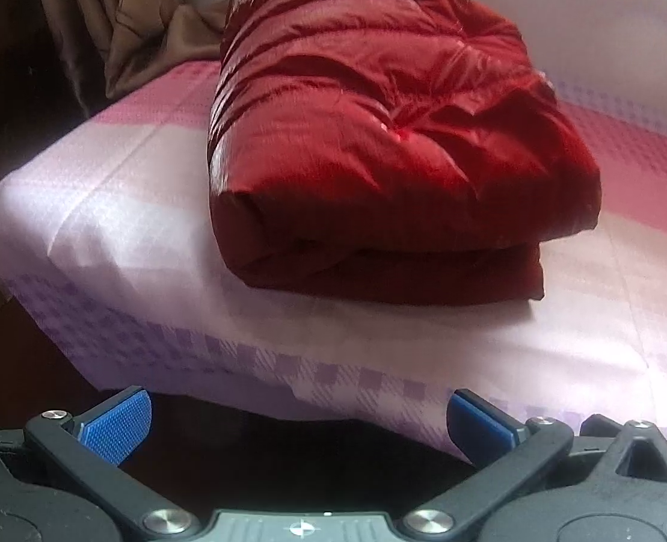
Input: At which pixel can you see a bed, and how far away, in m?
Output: 637,317, 0.331 m
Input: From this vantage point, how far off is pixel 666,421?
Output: 0.255 m
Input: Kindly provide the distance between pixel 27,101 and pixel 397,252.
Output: 0.972 m
